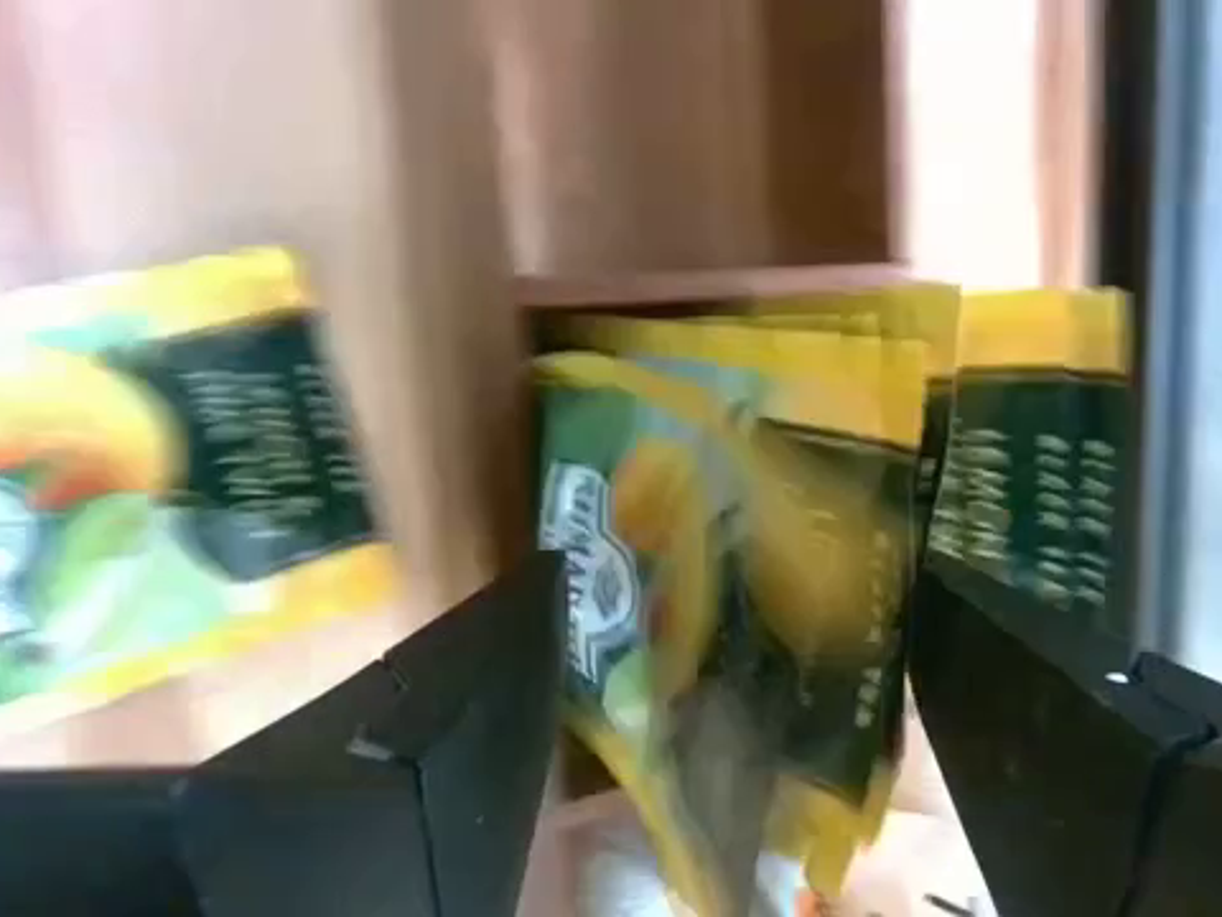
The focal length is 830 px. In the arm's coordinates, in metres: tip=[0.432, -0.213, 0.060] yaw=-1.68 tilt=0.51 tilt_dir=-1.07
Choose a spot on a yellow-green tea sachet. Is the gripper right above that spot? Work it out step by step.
Yellow-green tea sachet: pixel (729, 625)
Spot straight below the gripper: (754, 597)
Gap right in the picture ≈ -0.004 m
Gap up in the picture ≈ -0.003 m
Picture right, in the arm's axes = (cos(yaw), sin(yaw)) = (cos(-1.68), sin(-1.68)) = (-0.109, -0.994)
Picture up, in the arm's axes = (-sin(yaw), cos(yaw)) = (0.994, -0.109)
Move = gap right × picture right + gap up × picture up = -0.004 × (-0.109, -0.994) + (-0.003) × (0.994, -0.109) = (-0.003, 0.004) m
Goal = tip + move = (0.432, -0.213) + (-0.003, 0.004) = (0.429, -0.209) m
Distance to move = √((-0.003)² + 0.004²) = 0.005 m
Lined up (within 0.02 m)? 0.005 < 0.02, so yes
